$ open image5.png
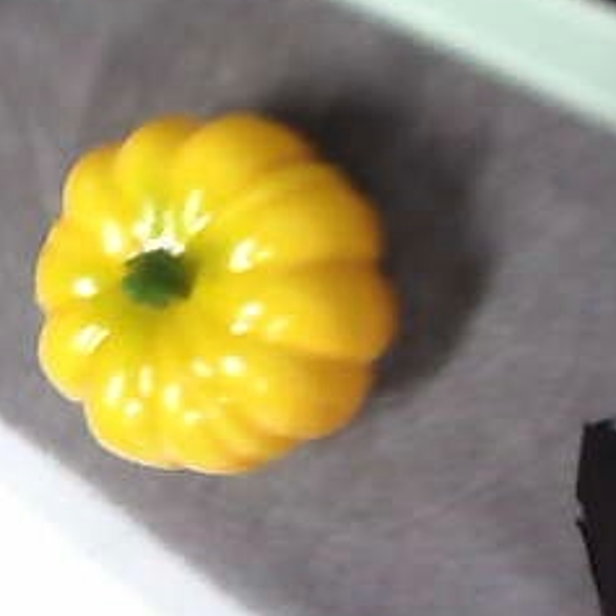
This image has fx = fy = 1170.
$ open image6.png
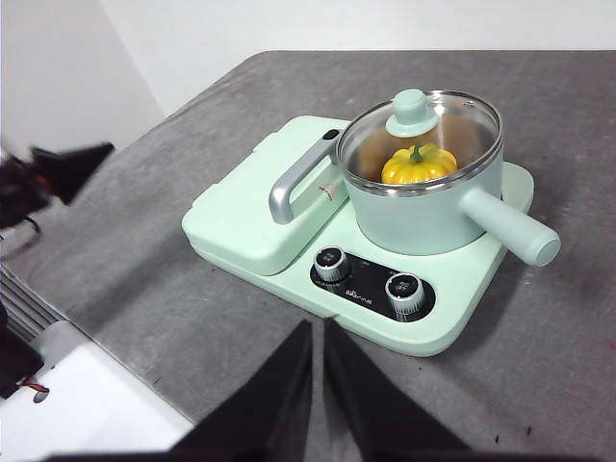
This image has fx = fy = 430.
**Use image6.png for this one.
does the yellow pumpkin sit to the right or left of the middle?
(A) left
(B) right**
(B)

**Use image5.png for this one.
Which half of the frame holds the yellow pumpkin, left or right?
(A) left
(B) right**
(A)

